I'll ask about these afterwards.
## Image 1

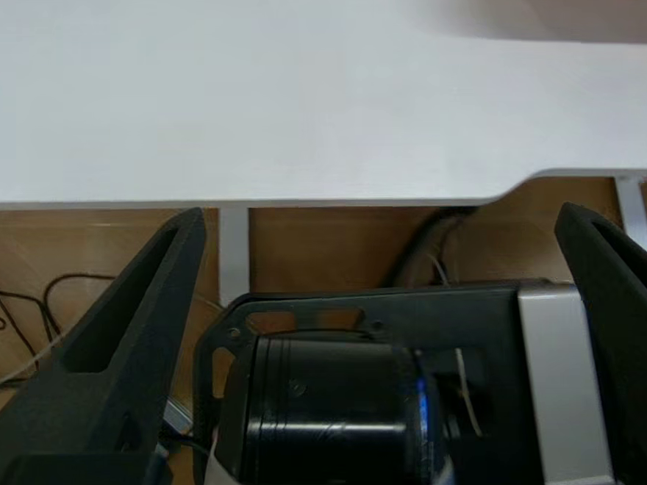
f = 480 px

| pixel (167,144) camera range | 13.8 inches |
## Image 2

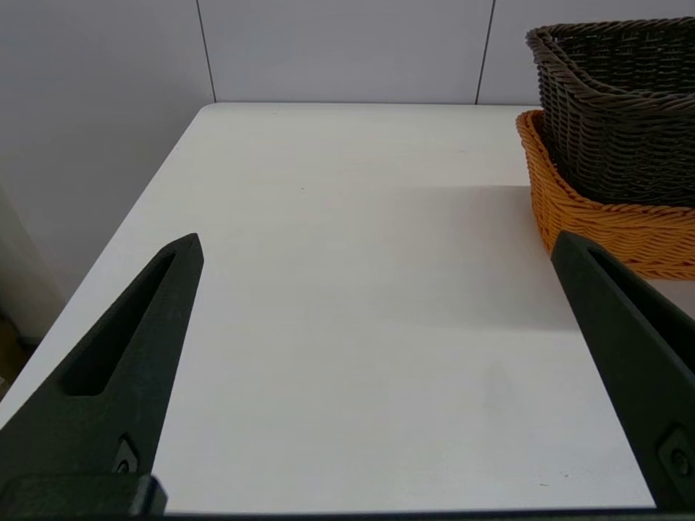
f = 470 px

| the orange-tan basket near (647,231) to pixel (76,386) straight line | 16.0 inches |
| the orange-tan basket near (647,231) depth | 14.3 inches |
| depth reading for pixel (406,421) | 12.1 inches |
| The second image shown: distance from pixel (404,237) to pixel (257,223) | 5.9 inches |
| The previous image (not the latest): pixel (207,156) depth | 13.7 inches |
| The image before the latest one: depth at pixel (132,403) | 3.2 inches |
